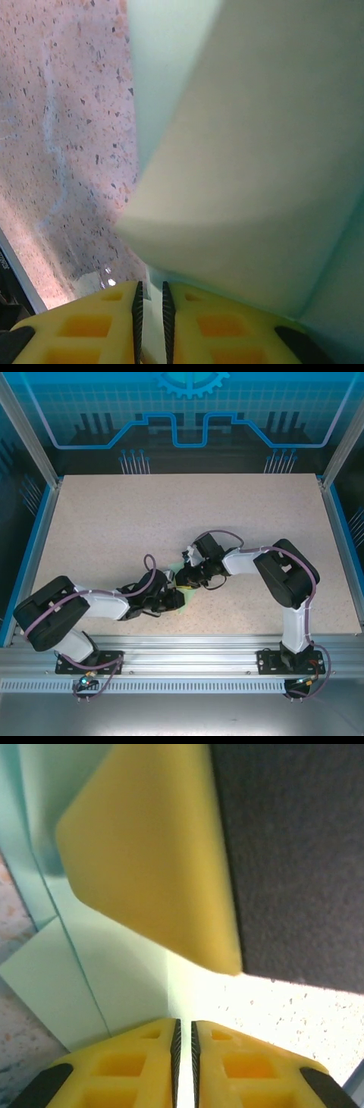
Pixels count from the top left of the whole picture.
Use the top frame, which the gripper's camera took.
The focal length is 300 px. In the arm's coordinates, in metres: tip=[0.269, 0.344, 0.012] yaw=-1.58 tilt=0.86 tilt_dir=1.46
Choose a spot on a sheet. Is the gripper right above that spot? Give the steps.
Sheet: at (262, 152)
Spot straight below the gripper: (173, 282)
Gap right in the image ≈ 0.024 m
Gap up in the image ≈ 0.048 m
Image right, in the arm's axes = (cos(yaw), sin(yaw)) = (cos(-1.58), sin(-1.58)) = (-0.009, -1.000)
Image up, in the arm's axes = (-sin(yaw), cos(yaw)) = (1.000, -0.009)
Move = gap right * image right + gap up * image up = 0.024 * (-0.009, -1.000) + 0.048 * (1.000, -0.009) = (0.048, -0.024) m
New position = tip + move = (0.269, 0.344) + (0.048, -0.024) = (0.317, 0.320) m
Distance to move = sqrt(0.048^2 + (-0.024)^2) = 0.054 m
Lined up (within 0.02 m)? 0.054 >= 0.02, so no
